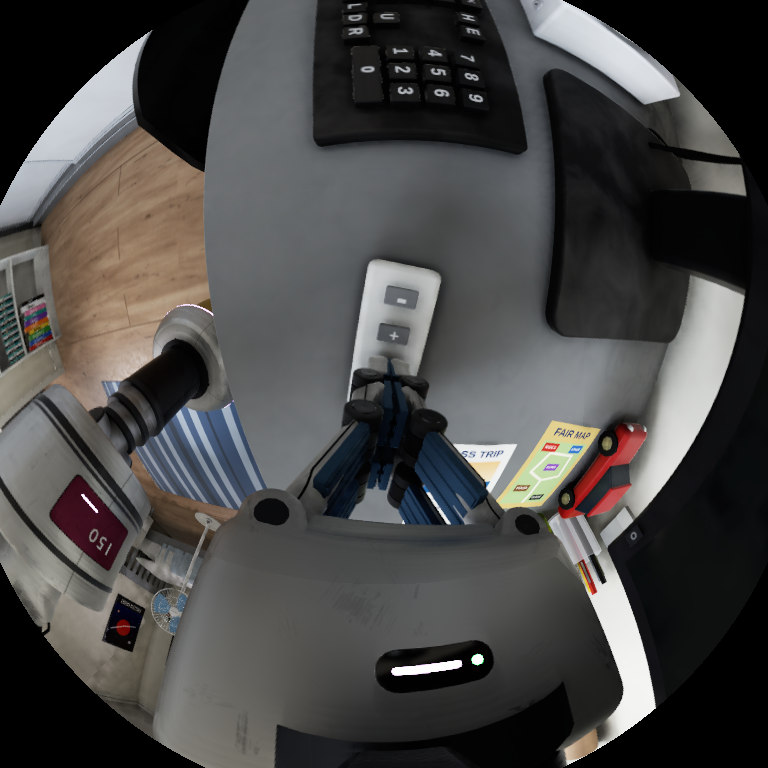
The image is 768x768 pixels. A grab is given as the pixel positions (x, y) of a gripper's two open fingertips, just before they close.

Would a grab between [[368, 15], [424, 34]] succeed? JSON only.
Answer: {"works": false, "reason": "blocked"}

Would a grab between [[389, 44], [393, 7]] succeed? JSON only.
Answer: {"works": true}

